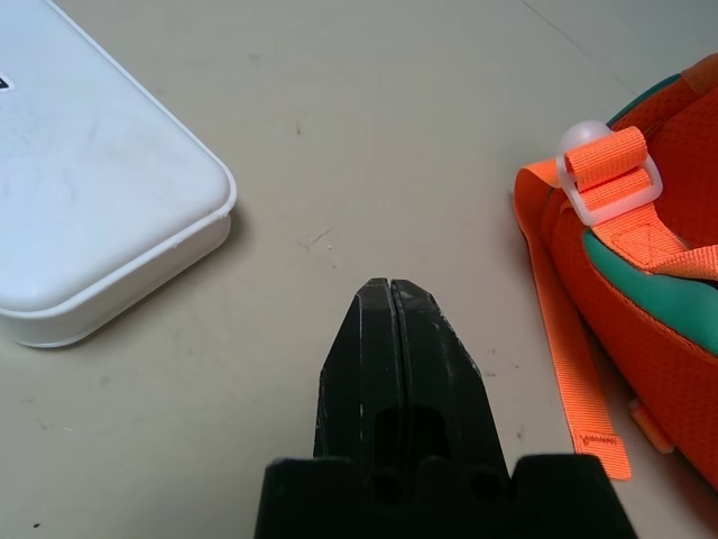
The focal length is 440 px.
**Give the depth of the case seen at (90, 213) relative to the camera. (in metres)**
0.138

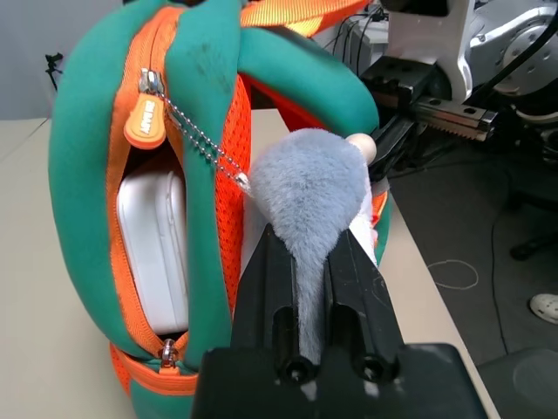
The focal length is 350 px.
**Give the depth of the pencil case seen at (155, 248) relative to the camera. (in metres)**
0.160

